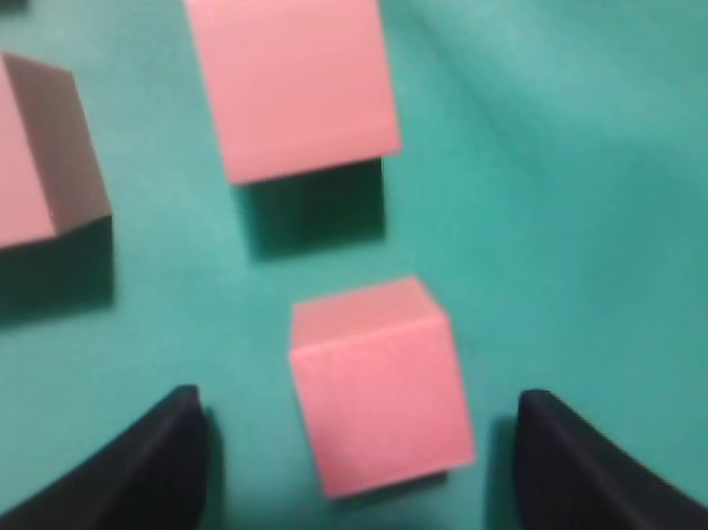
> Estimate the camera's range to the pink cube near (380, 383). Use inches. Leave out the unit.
4.3
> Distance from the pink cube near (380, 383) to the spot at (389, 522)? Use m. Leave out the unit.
0.058
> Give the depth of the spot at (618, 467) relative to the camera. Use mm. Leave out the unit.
87
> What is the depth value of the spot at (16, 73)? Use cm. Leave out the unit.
9.6
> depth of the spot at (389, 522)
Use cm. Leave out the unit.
15.0
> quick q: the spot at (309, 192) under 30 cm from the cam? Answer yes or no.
yes
